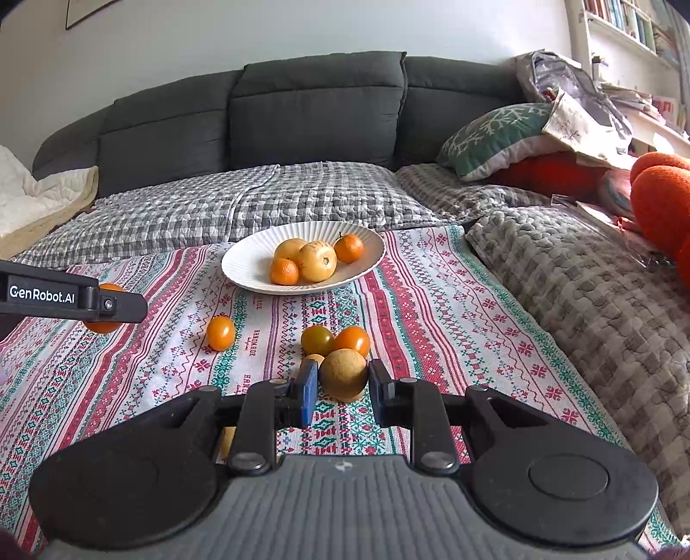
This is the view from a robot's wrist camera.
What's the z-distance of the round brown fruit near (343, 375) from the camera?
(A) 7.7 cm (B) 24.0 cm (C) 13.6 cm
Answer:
C
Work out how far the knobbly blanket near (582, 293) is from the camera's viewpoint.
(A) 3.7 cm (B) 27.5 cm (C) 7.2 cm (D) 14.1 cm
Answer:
B
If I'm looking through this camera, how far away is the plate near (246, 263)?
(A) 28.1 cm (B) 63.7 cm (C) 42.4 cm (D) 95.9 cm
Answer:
C
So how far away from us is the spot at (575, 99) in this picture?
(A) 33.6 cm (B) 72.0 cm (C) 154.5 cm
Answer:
B
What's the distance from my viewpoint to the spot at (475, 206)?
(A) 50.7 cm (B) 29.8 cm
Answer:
A
